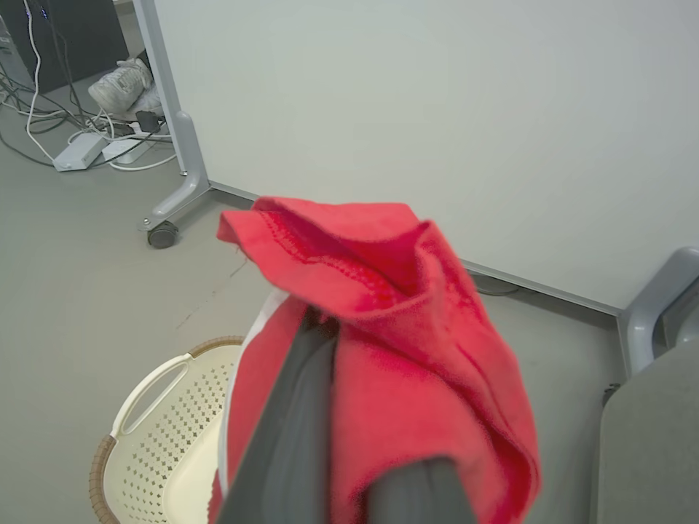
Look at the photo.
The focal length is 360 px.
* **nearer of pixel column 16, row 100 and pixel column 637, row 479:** pixel column 637, row 479
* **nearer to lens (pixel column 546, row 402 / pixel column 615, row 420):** pixel column 615, row 420
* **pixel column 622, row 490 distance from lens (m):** 0.334
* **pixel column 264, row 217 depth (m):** 0.113
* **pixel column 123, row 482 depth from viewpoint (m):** 0.368
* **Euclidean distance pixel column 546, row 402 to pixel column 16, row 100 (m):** 1.989
